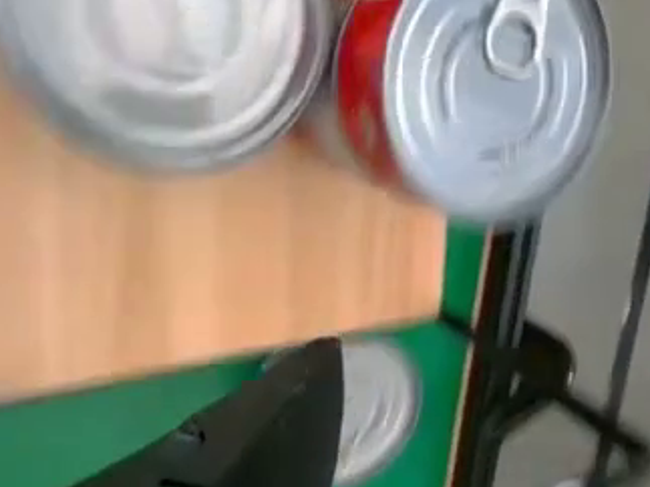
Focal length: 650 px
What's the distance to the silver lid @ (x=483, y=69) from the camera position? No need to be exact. Around 0.19 m.
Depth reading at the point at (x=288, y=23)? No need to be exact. Maybe 0.20 m.
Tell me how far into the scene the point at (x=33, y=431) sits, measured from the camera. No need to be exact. 0.31 m, roughly.
